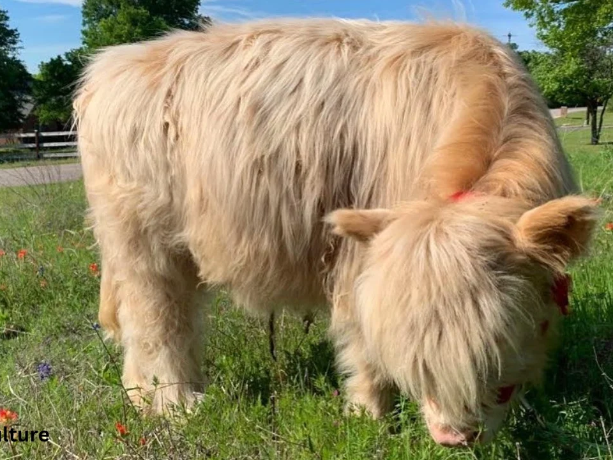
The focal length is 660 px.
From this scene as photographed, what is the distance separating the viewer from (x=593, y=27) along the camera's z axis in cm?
2716

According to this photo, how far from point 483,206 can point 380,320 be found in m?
0.53

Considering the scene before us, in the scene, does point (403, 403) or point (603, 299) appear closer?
point (403, 403)

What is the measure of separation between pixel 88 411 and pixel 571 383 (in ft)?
8.16

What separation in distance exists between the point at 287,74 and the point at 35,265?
337 cm

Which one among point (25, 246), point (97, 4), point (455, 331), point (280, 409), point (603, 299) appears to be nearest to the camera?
point (455, 331)

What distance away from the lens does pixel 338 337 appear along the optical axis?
348 centimetres

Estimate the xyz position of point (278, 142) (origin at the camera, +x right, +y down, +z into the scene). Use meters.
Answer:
(-0.13, -0.40, 3.06)

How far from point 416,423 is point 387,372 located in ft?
2.87

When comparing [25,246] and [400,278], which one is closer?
[400,278]

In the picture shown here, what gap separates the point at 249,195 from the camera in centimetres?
311

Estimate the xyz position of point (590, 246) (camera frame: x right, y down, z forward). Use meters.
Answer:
(1.02, 0.06, 2.36)

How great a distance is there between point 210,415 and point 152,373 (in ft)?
1.85

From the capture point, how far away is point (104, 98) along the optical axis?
3.54m

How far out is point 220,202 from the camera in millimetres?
3174

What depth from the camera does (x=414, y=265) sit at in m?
2.18

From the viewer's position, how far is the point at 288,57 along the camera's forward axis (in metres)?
3.21

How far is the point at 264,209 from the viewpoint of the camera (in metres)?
3.10

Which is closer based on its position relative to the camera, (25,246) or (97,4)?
(25,246)

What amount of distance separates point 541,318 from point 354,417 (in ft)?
3.86

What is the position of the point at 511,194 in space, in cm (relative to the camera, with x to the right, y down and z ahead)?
(74, -13, 238)

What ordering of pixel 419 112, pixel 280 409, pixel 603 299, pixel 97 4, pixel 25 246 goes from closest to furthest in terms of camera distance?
pixel 419 112 → pixel 280 409 → pixel 603 299 → pixel 25 246 → pixel 97 4

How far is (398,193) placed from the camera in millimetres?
2857
